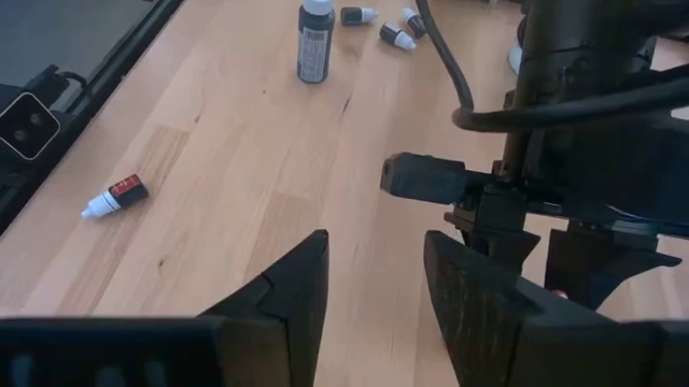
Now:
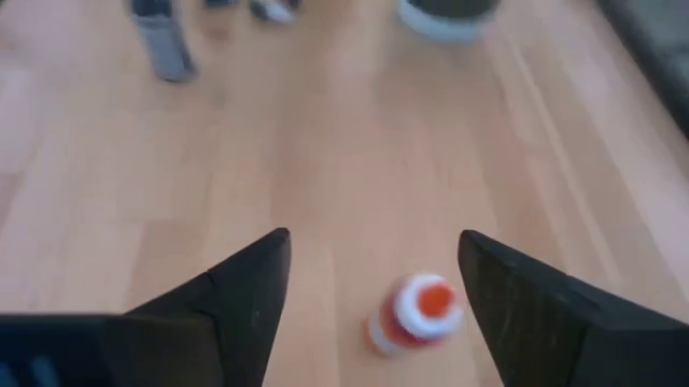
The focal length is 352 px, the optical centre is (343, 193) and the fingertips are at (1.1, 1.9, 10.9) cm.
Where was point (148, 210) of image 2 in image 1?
[277, 183]
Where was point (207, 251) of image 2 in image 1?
[321, 223]
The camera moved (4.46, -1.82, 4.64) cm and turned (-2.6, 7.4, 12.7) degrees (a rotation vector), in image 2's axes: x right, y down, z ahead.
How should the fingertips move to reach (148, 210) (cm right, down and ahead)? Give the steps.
Match in image 1: (277, 183)
Lens distortion: small
With the camera's turn undone = (277, 183) rotated by (2.6, -7.4, -12.7) degrees = (226, 187)
Parallax in x = 226 - 148 = 78 px
Pixels from centre = 226 - 343 = -117 px
Depth = (focal length × move right - pixels from centre × move ahead) / parallax = (352 × 4.46 - (-117) × 4.64) / 78 = (1569.92 - (-542.88)) / 78 = 2112.8 / 78 = 27.1 cm
Right of the camera ≈ -15.2 cm
Down from the camera ≈ 1.3 cm
From the fingertips = (right, down, depth) - fingertips = (-15.2, 1.3, 27.1) - (1.1, 1.9, 10.9) = (-16.3, -0.6, 16.2) cm
Between the fingers? no
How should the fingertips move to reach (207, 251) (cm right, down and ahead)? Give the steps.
Match in image 1: (321, 223)
Lens distortion: small
With the camera's turn undone = (321, 223) rotated by (2.6, -7.4, -12.7) degrees = (281, 217)
Parallax in x = 281 - 207 = 74 px
Pixels from centre = 281 - 343 = -62 px
Depth = (focal length × move right - pixels from centre × move ahead) / parallax = (352 × 4.46 - (-62) × 4.64) / 74 = (1569.92 - (-287.68)) / 74 = 1857.6 / 74 = 25.1 cm
Right of the camera = (x - centre x) × depth / focal length = (207 - 343) × 25.1 / 352 = -9.7 cm
Down from the camera = (y - centre y) × depth / focal length = (251 - 193) × 25.1 / 352 = 4.1 cm
From the fingertips = (right, down, depth) - fingertips = (-9.7, 4.1, 25.1) - (1.1, 1.9, 10.9) = (-10.8, 2.2, 14.2) cm
Between the fingers? no
